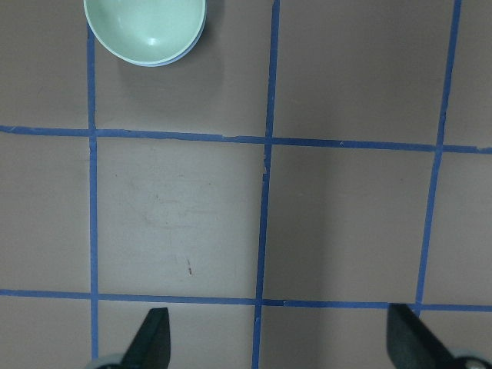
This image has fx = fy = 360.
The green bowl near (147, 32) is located 17 in from the end effector's fingertips.
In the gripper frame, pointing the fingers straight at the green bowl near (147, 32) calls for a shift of 6 in left and 9 in up.
